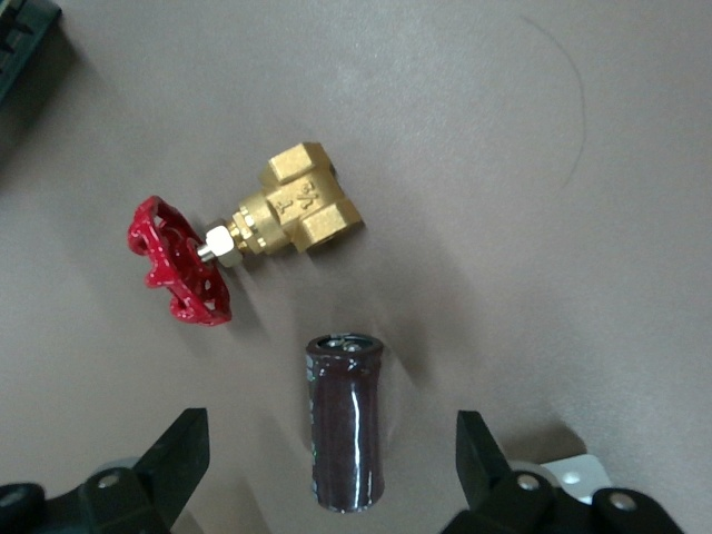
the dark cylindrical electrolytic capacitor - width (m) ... 0.026
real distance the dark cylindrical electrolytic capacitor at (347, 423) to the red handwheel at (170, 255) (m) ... 0.086
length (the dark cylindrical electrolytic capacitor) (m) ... 0.066
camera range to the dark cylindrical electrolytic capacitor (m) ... 0.157
